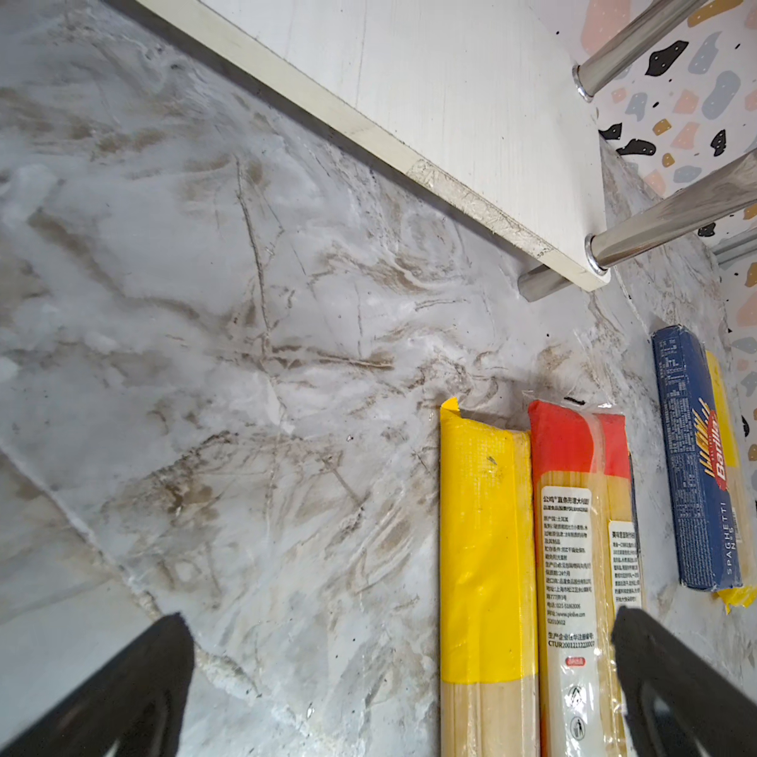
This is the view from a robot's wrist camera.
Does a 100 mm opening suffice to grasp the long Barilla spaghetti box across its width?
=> yes
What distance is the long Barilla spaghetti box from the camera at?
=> 442 mm
